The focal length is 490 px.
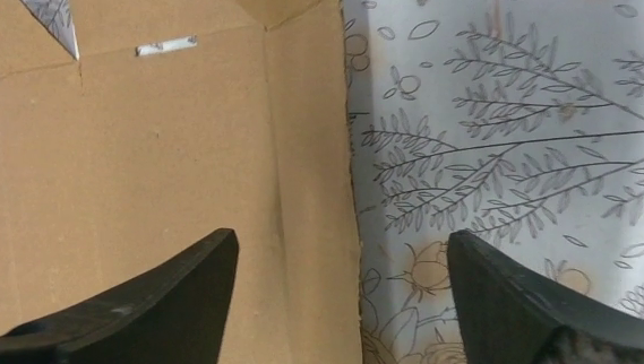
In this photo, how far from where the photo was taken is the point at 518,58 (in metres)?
0.156

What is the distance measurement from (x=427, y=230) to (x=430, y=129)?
0.035 m

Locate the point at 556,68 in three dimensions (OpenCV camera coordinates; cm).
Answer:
(7.5, -3.6, 15.3)

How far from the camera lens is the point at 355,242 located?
7.07 inches

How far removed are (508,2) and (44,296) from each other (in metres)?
0.235

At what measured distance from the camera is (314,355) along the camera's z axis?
0.189m

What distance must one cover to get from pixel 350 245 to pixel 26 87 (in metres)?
0.167

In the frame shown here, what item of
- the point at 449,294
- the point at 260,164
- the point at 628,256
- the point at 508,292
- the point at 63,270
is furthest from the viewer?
the point at 63,270

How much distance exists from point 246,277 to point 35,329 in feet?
0.385

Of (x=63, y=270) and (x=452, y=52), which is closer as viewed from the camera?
(x=452, y=52)

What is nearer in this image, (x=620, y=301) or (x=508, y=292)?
(x=508, y=292)

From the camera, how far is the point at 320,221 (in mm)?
184

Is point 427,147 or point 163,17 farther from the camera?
point 163,17

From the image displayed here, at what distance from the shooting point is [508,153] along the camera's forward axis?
0.159 m

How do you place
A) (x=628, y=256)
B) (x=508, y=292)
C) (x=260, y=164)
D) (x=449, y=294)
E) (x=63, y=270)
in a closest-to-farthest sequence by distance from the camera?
(x=508, y=292)
(x=628, y=256)
(x=449, y=294)
(x=260, y=164)
(x=63, y=270)

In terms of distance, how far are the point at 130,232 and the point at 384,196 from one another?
0.113 metres

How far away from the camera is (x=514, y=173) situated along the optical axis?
15.9 cm

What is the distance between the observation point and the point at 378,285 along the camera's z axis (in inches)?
7.02

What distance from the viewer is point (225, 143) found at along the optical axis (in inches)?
7.69

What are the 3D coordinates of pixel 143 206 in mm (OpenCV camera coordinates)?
(-76, 10, 211)

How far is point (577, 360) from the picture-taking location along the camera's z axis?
61 millimetres

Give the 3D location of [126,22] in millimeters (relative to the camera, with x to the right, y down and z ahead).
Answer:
(-81, -67, 207)

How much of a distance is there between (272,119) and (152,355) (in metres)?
0.119
